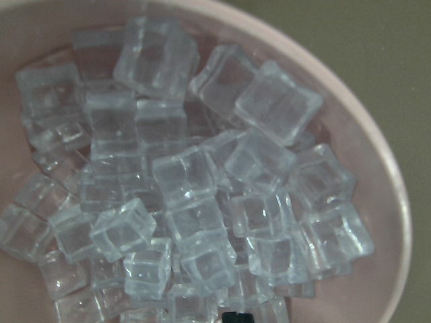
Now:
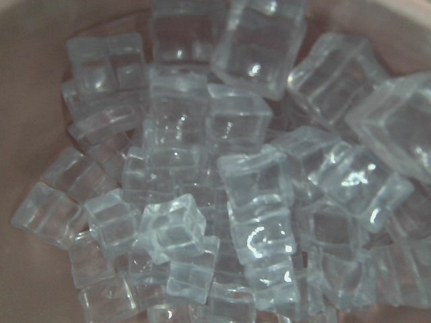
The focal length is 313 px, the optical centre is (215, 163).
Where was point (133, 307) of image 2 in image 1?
[103, 317]
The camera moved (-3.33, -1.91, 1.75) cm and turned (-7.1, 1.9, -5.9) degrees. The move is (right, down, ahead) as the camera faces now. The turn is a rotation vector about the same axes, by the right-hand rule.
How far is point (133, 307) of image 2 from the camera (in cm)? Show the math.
Match in image 1: (103, 317)
Lens distortion: small
With the camera's turn undone = (103, 317) rotated by (7.1, -1.9, 5.9) degrees = (84, 261)
Shift in x = 84 - 133 = -49 px
Pixels from centre = 84 - 215 = -131 px
Depth = (focal length × move right - pixels from centre × move ahead) / shift = (313 × (-3.33) - (-131) × 1.75) / (-49) = (-1042.29 - (-229.25)) / (-49) = -813.04 / (-49) = 16.6 cm
